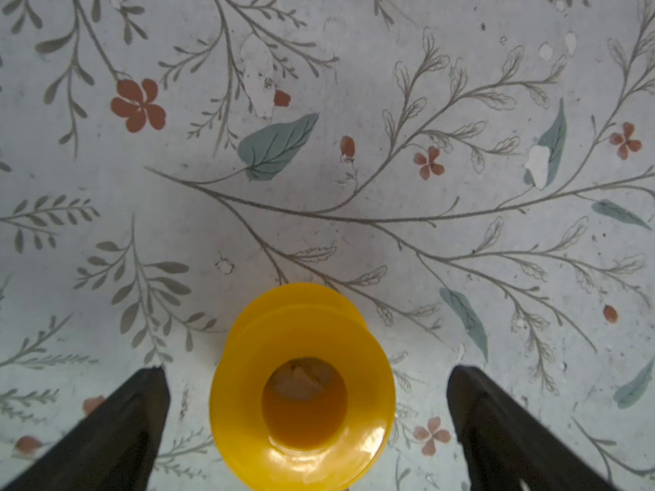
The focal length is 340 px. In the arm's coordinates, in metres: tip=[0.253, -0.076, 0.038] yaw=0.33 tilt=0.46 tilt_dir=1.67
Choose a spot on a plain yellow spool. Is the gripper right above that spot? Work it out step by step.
Plain yellow spool: pixel (298, 449)
Where the gripper would land: (308, 337)
Error right in the picture ≈ -0.005 m
Error up in the picture ≈ -0.021 m
Picture right, in the arm's axes = (cos(yaw), sin(yaw)) = (cos(0.33), sin(0.33)) = (0.946, 0.324)
Picture up, in the arm's axes = (-sin(yaw), cos(yaw)) = (-0.324, 0.946)
Move = error right × picture right + error up × picture up = -0.005 × (0.946, 0.324) + (-0.021) × (-0.324, 0.946) = (0.002, -0.021) m
New position = tip + move = (0.253, -0.076) + (0.002, -0.021) = (0.255, -0.097) m
Length of the move = √(0.002² + (-0.021)²) = 0.021 m
Lined up (within 0.02 m)? 0.021 ≥ 0.02, so no
